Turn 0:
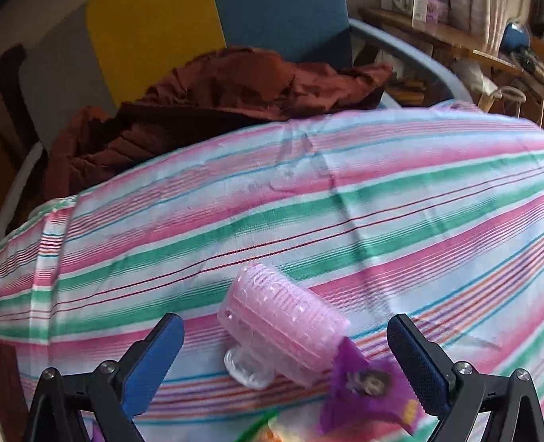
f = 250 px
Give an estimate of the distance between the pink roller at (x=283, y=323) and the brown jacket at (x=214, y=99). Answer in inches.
11.9
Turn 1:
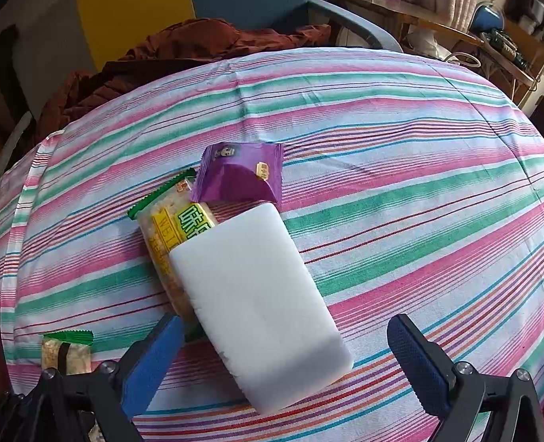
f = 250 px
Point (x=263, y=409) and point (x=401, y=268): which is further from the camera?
point (x=401, y=268)
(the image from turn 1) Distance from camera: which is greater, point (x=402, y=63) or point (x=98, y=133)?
point (x=402, y=63)
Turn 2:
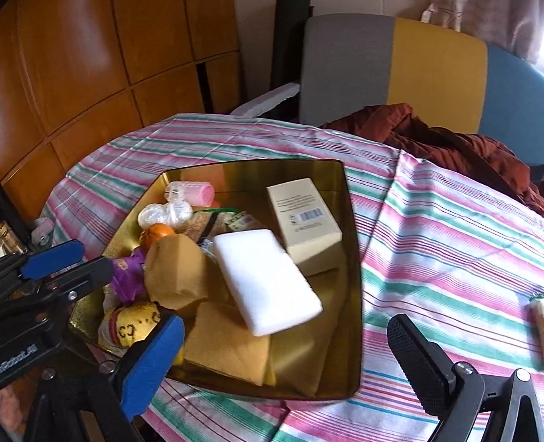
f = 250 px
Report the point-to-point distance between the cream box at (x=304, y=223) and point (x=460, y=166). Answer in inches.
18.0
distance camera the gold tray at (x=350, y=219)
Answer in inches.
9.3
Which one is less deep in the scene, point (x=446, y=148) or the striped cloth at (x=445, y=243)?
striped cloth at (x=445, y=243)
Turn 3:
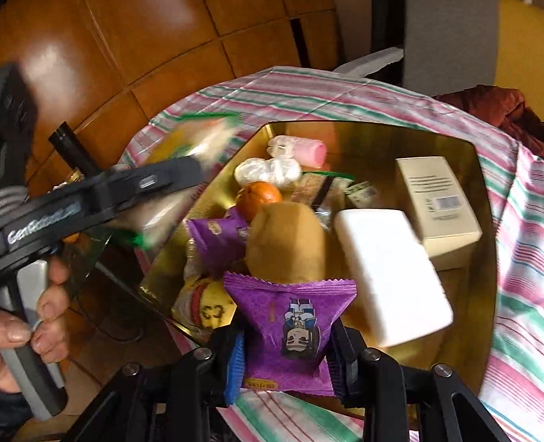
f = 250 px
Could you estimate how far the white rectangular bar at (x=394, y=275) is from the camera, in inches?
5.2
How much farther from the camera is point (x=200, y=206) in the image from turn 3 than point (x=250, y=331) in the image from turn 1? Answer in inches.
5.9
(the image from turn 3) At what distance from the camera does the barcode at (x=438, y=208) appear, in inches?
6.3
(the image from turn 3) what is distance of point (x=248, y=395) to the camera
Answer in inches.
6.3
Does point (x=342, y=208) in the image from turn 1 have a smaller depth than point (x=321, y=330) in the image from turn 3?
No.
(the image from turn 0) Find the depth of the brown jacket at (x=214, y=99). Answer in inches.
11.9
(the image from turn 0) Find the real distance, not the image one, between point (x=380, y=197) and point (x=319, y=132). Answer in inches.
3.7
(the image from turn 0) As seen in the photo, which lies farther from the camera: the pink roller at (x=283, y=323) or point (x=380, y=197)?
point (x=380, y=197)
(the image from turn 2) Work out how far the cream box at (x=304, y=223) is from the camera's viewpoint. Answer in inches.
9.0
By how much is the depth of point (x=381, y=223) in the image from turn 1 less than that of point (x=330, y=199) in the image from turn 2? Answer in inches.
6.5
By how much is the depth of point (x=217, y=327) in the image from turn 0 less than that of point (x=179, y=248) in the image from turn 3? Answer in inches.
3.6
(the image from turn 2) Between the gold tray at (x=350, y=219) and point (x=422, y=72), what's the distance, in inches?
33.1
